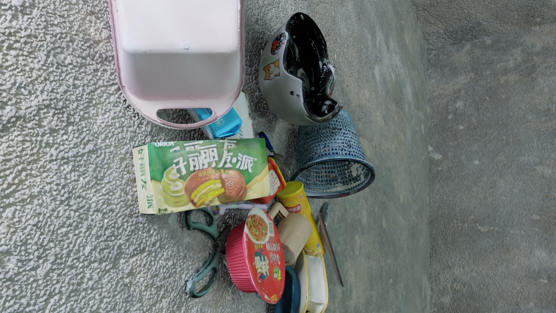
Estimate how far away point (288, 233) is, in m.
0.915
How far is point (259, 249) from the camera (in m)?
0.783
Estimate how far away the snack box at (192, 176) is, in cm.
70.0
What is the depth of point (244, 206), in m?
0.861
